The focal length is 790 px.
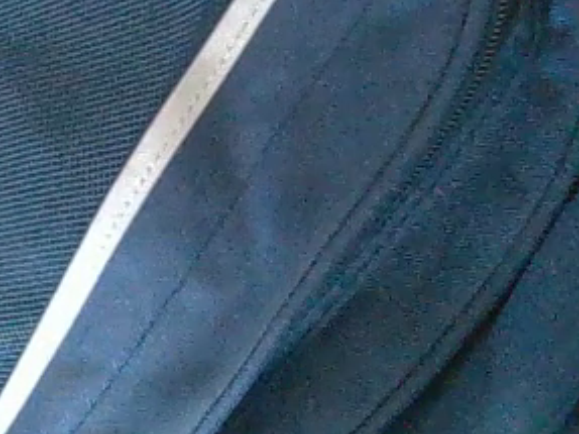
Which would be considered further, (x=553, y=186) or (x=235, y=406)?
(x=235, y=406)

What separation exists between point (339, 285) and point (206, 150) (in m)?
0.05

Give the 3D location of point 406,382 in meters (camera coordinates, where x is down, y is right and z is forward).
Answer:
(0.041, 0.028, 0.203)

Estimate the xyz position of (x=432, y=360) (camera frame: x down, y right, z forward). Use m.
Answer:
(0.035, 0.034, 0.200)

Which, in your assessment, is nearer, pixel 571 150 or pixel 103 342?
pixel 571 150

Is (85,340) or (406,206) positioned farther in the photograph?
(85,340)

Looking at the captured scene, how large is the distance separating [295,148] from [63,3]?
0.310 ft

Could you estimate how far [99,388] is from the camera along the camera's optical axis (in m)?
0.23

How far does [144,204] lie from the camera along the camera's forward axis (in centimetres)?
21.8

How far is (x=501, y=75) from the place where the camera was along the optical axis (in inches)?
7.46

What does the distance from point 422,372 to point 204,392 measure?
0.06 m

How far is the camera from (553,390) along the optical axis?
186mm

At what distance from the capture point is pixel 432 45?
7.46 inches

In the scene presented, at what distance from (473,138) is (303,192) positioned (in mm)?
42

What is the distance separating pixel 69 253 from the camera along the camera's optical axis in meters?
0.23

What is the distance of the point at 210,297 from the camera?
21.2 cm

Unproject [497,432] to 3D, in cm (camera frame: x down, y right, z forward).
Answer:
(5.0, 4.7, 19.3)

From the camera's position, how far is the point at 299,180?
0.20 m

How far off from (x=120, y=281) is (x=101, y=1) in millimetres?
85

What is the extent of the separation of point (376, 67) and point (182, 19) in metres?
0.06

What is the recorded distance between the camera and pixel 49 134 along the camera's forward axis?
0.24 m
